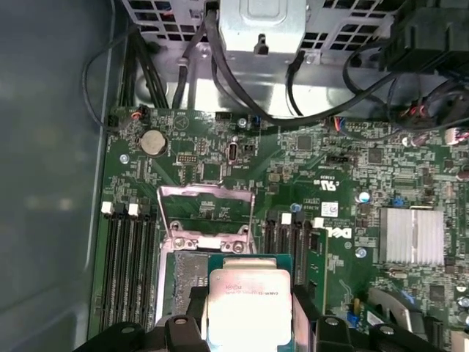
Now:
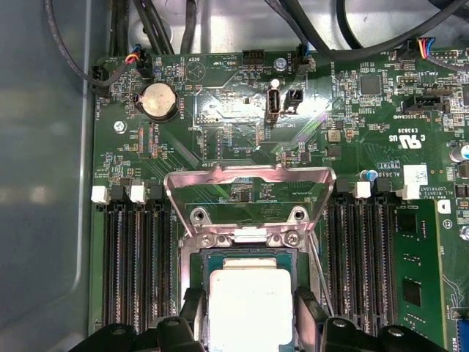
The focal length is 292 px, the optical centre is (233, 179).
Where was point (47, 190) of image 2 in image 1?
[73, 204]
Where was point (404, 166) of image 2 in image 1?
[322, 203]
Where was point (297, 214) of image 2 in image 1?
[244, 230]
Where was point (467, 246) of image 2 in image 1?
[359, 261]
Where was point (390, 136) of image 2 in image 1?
[315, 180]
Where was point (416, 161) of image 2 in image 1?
[331, 200]
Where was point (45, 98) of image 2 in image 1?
[76, 143]
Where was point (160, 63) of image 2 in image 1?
[156, 114]
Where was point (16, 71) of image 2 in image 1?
[62, 130]
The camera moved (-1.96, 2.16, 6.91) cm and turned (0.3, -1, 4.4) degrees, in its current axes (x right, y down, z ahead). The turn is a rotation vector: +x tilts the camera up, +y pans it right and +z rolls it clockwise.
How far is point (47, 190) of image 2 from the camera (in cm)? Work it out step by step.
Match in image 1: (73, 204)
Lens distortion: small
Without the rotation = (73, 204) rotated by (-0.3, 1, -4.4) degrees = (82, 217)
Disparity in x = 82 - 47 = 35 px
Pixels from centre = 82 - 233 = -151 px
Depth = (focal length * move right - pixels from centre * move ahead) / disparity = (292 * (-1.96) - (-151) * 6.91) / 35 = (-572.32 - (-1043.41)) / 35 = 471.09 / 35 = 13.5 cm
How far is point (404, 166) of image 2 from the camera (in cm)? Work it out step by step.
Match in image 1: (322, 203)
Lens distortion: small
Without the rotation = (322, 203) rotated by (-0.3, 1, -4.4) degrees = (329, 198)
Disparity in x = 329 - 404 = -75 px
Pixels from centre = 329 - 233 = 96 px
Depth = (focal length * move right - pixels from centre * move ahead) / disparity = (292 * (-1.96) - 96 * 6.91) / (-75) = (-572.32 - 663.36) / (-75) = -1235.68 / (-75) = 16.5 cm
